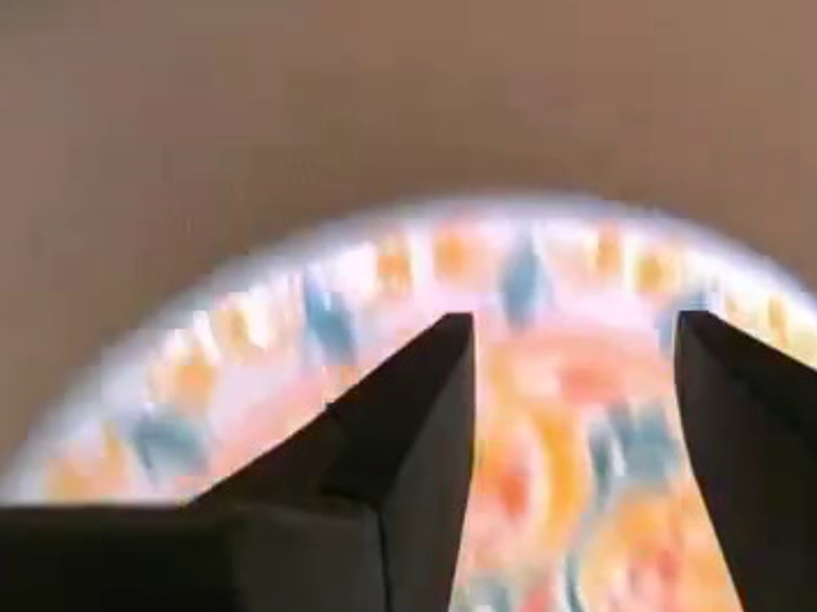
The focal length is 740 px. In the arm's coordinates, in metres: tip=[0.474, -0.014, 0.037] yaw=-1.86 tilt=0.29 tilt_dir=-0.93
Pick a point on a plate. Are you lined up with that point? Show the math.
Plate: pixel (576, 272)
Going straight down, the gripper lands at: (530, 303)
Offset right in the picture: about 0.009 m
Offset up in the picture: about 0.006 m
Picture right, in the arm's axes = (cos(yaw), sin(yaw)) = (cos(-1.86), sin(-1.86)) = (-0.285, -0.958)
Picture up, in the arm's axes = (-sin(yaw), cos(yaw)) = (0.958, -0.285)
Move = offset right * picture right + offset up * picture up = 0.009 * (-0.285, -0.958) + 0.006 * (0.958, -0.285) = (0.003, -0.010) m
New position = tip + move = (0.474, -0.014) + (0.003, -0.010) = (0.477, -0.024) m
Length of the move = sqrt(0.003^2 + (-0.010)^2) = 0.010 m
Lined up (within 0.02 m)? 0.010 < 0.02, so yes
